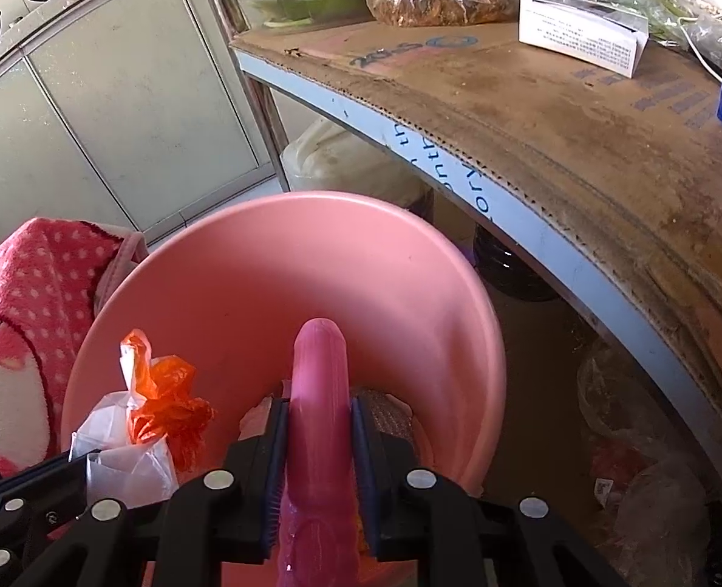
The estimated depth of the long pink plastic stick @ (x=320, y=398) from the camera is 0.113 m.
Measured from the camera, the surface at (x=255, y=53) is 0.291 m away.
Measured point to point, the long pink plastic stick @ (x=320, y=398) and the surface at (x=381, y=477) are 0.039 m apart.
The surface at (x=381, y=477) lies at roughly 0.079 m from the camera.
